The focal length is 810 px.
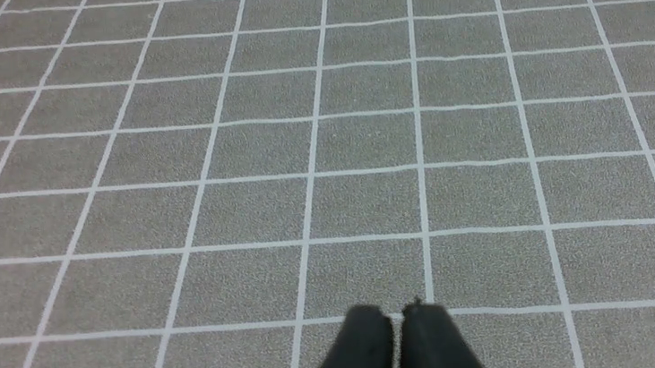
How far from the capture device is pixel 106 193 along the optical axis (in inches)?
14.17

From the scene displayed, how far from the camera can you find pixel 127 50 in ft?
1.449

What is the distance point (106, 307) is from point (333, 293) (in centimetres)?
8.6

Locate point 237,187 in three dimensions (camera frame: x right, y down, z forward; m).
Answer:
(-0.039, 0.001, 0.353)

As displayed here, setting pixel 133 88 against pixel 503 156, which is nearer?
pixel 503 156

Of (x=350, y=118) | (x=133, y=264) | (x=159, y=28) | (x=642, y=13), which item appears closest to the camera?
(x=133, y=264)

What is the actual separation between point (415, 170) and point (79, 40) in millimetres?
218

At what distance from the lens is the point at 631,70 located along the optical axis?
379 mm

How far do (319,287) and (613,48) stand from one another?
199mm

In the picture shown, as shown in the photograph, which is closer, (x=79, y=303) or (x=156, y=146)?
(x=79, y=303)

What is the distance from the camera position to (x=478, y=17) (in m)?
0.428

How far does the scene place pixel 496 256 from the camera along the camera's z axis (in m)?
0.306

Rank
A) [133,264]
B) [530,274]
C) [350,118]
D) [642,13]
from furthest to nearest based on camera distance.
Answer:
1. [642,13]
2. [350,118]
3. [133,264]
4. [530,274]

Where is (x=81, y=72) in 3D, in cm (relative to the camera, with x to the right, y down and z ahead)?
(-12.7, -5.8, 43.1)

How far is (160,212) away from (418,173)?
4.34 inches

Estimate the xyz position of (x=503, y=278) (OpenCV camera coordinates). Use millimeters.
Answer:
(65, 35, 298)

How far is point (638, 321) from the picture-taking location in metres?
0.277

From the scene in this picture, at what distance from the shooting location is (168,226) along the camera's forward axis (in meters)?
0.339

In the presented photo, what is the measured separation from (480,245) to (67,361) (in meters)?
0.157

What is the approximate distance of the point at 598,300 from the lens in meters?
0.286

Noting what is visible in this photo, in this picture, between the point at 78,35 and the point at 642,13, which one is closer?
the point at 642,13

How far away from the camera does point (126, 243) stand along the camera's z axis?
336 millimetres

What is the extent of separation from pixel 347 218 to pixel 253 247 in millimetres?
39
